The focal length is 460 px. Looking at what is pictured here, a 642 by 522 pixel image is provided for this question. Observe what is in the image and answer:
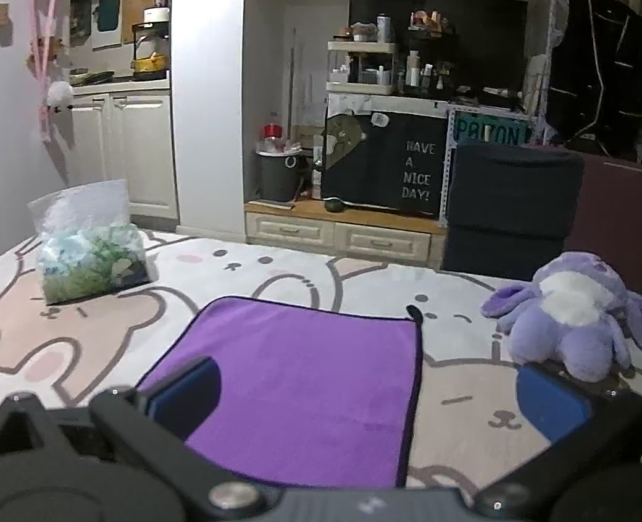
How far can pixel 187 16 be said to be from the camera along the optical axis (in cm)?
208.1

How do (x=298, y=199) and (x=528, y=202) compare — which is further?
(x=298, y=199)

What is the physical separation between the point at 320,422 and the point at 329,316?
0.191 meters

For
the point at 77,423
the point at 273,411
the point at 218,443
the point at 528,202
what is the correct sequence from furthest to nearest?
1. the point at 528,202
2. the point at 273,411
3. the point at 218,443
4. the point at 77,423

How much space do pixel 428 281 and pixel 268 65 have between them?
206.5 cm

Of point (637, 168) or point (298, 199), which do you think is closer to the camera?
point (637, 168)

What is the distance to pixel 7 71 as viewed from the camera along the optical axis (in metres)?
0.939

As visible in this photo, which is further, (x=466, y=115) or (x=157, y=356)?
(x=466, y=115)

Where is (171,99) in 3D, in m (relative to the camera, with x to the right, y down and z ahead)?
(-0.842, -0.879, 2.338)

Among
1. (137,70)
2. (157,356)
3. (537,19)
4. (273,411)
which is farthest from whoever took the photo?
(137,70)

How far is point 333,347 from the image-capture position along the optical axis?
54.8 centimetres

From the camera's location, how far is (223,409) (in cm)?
45.0

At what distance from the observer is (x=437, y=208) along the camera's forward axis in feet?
7.386

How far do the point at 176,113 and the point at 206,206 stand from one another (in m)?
0.551

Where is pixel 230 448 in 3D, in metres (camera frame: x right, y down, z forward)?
(-0.089, 0.176, 0.404)

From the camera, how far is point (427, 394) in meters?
0.477

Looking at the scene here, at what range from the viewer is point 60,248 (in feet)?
2.004

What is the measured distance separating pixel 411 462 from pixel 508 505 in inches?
14.92

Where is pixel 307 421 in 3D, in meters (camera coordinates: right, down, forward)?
(-0.016, 0.159, 0.438)

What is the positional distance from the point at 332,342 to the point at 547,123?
68.67 inches

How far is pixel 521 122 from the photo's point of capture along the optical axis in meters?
1.914

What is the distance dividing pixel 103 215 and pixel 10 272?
0.258 meters

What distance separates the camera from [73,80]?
8.704 ft
